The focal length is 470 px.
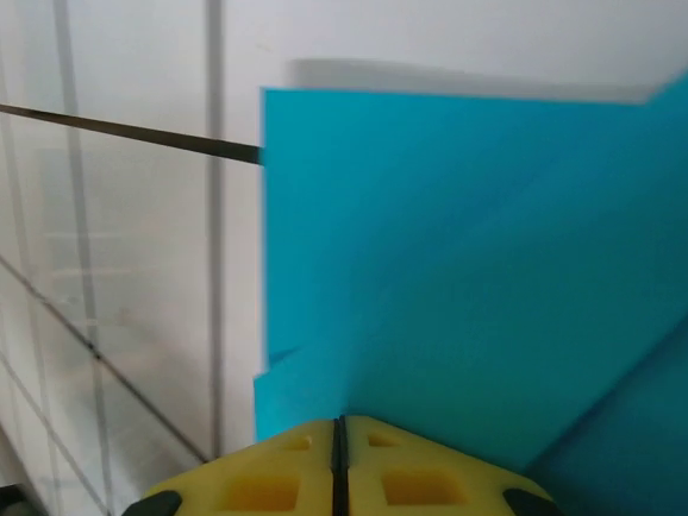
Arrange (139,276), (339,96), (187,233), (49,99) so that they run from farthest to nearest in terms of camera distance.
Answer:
(49,99)
(139,276)
(187,233)
(339,96)

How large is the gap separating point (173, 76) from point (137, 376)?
0.371 feet

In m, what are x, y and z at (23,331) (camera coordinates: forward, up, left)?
(0.303, -0.049, 0.213)

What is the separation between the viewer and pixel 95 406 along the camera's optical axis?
222 mm

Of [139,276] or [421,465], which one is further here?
[139,276]

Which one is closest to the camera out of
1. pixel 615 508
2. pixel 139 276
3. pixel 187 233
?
pixel 615 508

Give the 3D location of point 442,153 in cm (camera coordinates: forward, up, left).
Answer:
(7.2, 1.6, -1.5)

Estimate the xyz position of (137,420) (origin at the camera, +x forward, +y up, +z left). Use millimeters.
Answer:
(185, -66, 84)

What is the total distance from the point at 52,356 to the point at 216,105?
0.725 ft

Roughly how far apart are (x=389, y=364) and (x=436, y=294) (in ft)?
0.057

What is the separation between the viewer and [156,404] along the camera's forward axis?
16.9 cm

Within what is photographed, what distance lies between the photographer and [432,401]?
0.080m

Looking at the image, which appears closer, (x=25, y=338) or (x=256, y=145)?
(x=256, y=145)

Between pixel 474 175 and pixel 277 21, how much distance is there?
5.3 cm

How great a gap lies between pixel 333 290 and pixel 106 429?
0.597 ft

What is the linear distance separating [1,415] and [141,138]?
438 mm

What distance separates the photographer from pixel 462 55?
0.069 metres

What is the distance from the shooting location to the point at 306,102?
0.089 metres

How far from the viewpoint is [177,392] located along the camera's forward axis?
154mm

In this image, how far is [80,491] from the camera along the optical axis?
27.2 cm

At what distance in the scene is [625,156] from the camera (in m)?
0.056

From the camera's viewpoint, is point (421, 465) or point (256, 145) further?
point (256, 145)

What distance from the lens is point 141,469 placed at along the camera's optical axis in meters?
0.192
